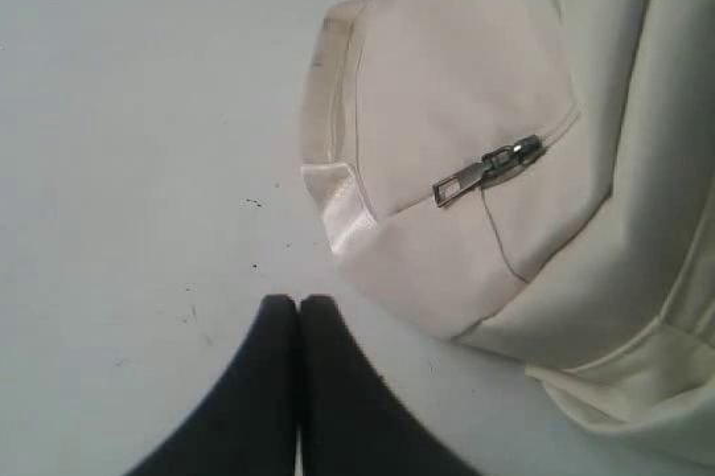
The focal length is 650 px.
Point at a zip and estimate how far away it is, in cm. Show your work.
Position in the image: (498, 165)
Edges: (434, 193), (543, 146)
Size in the image = √((543 - 434)² + (193 - 146)²) = 119 px
Real size ≈ 4.3 cm
Distance = focal length · real size / size in the image = 650 · 4.3 / 119 = 23.5 cm
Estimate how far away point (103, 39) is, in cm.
44.2
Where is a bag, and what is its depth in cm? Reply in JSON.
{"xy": [508, 126], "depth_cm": 22.8}
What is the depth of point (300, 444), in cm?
9.6
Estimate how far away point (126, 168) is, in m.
0.346
